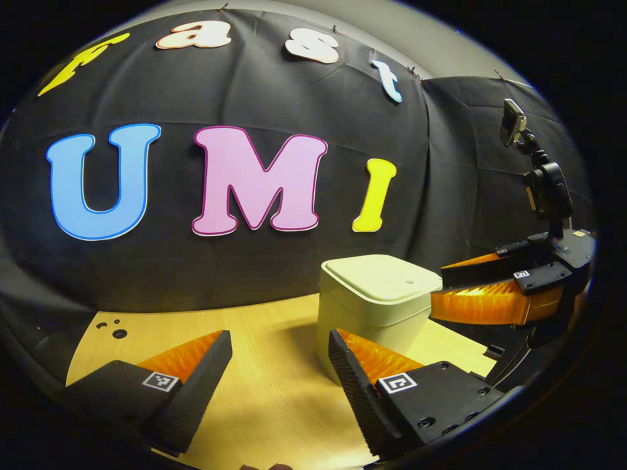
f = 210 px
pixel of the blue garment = blue garment not visible
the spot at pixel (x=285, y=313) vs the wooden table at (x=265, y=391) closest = wooden table at (x=265, y=391)
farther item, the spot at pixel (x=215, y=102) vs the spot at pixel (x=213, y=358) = spot at pixel (x=215, y=102)
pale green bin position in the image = (x=364, y=326)
